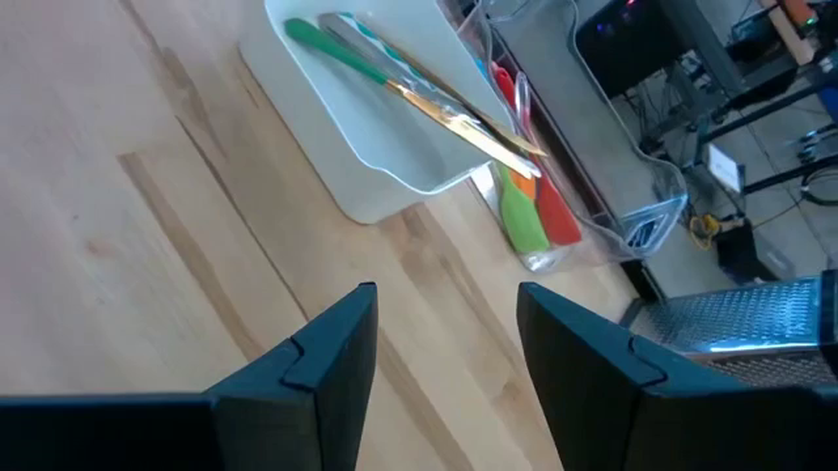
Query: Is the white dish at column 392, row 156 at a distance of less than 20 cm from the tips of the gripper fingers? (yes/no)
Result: no
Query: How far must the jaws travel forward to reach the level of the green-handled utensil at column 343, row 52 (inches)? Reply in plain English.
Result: Ignoring sideways offset, the green-handled utensil at column 343, row 52 is ahead of the fingertips along the gripper's pointing direction by 10.7 in.
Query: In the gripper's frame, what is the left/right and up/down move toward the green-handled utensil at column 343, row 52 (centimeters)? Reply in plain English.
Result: The in-plane displacement from the gripper axis to the green-handled utensil at column 343, row 52 amounts to 6.9 cm to the left and 7.0 cm up.
